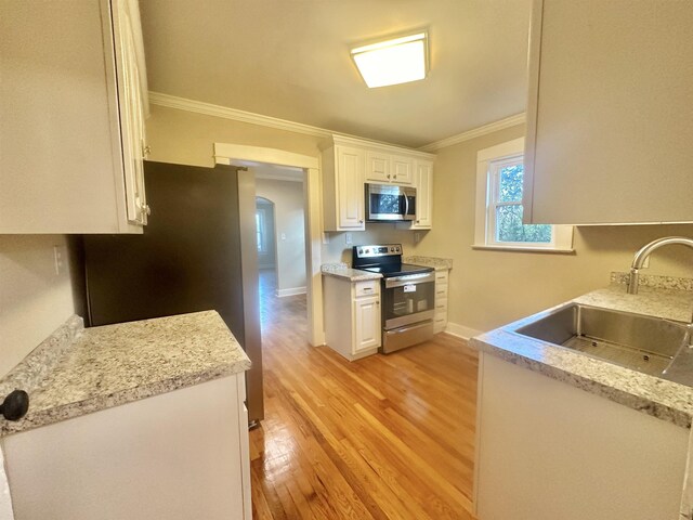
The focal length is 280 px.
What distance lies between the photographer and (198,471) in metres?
0.90

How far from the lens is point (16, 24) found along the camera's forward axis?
2.08 feet

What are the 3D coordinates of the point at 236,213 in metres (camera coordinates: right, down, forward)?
(-0.70, -0.29, 1.76)

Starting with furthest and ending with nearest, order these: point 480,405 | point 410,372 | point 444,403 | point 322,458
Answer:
point 410,372 → point 444,403 → point 322,458 → point 480,405

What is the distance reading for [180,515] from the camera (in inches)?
34.5

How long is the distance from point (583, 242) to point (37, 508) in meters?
3.42

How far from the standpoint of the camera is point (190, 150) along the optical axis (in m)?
2.40

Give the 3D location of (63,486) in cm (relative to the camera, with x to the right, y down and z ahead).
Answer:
(-74, 59, 72)

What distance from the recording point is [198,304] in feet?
5.54

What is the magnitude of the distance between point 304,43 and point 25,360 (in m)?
1.92

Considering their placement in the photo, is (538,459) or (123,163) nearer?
(123,163)

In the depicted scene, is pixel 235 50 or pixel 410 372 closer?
pixel 235 50

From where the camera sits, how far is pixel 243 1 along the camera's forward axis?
136 cm

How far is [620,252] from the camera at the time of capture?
2213 millimetres

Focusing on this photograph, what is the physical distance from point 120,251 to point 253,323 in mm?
847

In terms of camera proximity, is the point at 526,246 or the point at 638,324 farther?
the point at 526,246

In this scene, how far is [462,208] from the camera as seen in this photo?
3.40 meters

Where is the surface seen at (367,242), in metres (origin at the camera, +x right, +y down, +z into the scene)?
(0.28, -0.23, 3.62)

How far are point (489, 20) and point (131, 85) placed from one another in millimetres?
1773

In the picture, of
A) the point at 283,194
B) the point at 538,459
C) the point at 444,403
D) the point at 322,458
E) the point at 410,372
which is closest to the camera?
the point at 538,459

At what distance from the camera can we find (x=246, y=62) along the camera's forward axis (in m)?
1.82

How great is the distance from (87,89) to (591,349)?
225cm

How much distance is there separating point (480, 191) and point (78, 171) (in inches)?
132
